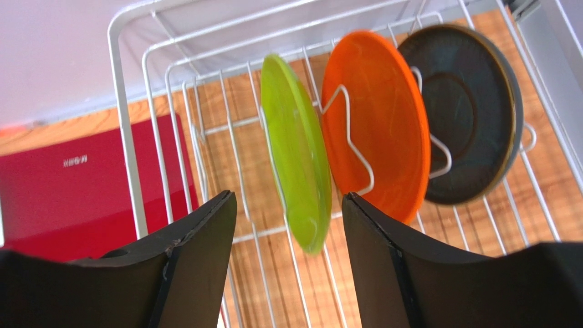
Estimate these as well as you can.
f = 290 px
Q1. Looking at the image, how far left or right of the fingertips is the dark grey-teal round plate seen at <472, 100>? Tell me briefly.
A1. Estimate: 5.0 inches to the right.

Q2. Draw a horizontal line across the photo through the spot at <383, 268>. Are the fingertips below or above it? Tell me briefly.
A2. In the photo, the fingertips are above the spot at <383, 268>.

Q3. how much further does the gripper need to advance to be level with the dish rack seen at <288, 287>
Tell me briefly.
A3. 0.2 inches from the fingertips.

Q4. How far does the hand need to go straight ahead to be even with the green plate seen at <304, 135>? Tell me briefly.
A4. 1.3 inches.

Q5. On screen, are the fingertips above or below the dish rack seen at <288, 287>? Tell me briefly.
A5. The fingertips appear above the dish rack seen at <288, 287> in the camera image.

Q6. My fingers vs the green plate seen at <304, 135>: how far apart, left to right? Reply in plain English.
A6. 0.4 inches to the right to line up with the green plate seen at <304, 135>.

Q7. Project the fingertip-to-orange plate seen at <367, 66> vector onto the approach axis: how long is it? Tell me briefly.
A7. Estimated 4.0 inches.

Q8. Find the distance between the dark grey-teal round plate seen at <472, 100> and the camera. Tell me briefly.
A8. 7.9 inches, roughly.

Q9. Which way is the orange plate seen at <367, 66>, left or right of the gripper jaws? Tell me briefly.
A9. Looks like right.

